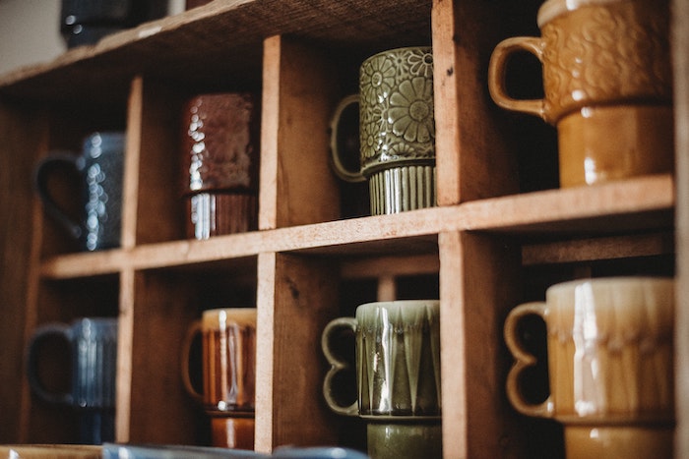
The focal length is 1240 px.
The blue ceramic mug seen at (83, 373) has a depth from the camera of 99 cm.
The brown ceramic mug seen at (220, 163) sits 94 cm from the camera.
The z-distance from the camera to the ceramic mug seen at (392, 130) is 85 cm.
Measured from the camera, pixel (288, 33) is 91 cm away.
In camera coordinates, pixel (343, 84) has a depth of 96 cm.
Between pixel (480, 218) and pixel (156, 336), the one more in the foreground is pixel (480, 218).
